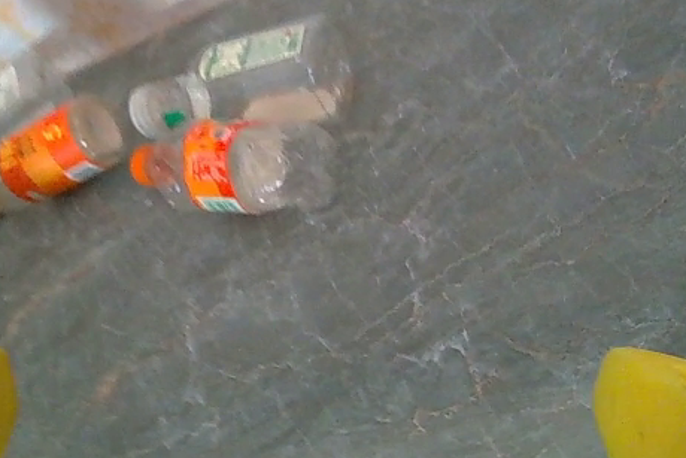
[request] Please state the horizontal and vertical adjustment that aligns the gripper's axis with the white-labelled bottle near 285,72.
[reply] left by 1.1 cm, then down by 3.9 cm
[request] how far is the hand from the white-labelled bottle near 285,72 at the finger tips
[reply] 28.1 cm
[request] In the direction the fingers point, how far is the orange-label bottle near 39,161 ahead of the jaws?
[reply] 31.9 cm
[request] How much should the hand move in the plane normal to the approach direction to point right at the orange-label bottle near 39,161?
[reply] left by 19.7 cm, then down by 12.1 cm
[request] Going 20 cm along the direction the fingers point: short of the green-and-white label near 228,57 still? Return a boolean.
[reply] true
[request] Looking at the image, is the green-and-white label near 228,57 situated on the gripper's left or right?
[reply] left
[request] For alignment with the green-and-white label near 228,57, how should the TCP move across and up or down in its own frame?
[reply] left by 5.0 cm, then down by 3.8 cm
